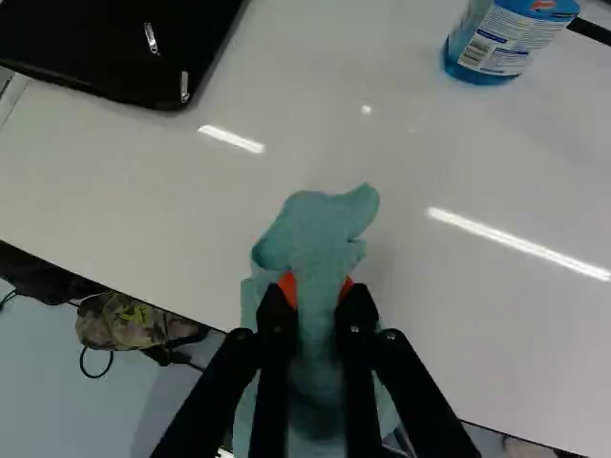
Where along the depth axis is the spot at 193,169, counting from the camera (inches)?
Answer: 11.8 inches
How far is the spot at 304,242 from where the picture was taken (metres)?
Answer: 0.136 metres
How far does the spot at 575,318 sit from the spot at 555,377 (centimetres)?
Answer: 7.6 centimetres
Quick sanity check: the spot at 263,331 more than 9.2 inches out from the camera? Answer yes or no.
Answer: no
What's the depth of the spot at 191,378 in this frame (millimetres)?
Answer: 970 millimetres
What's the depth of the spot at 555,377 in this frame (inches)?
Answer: 10.1 inches
